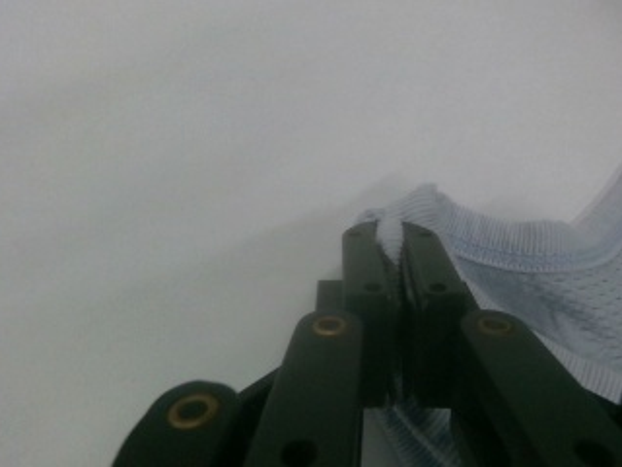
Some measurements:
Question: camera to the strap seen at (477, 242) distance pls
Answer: Close to 99 mm.

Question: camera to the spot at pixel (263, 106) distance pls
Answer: Close to 131 mm.

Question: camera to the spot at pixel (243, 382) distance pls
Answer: Close to 102 mm.

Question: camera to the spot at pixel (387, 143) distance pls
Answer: Close to 129 mm.

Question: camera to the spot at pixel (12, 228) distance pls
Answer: Close to 111 mm.

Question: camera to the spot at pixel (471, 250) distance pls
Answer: Close to 98 mm.

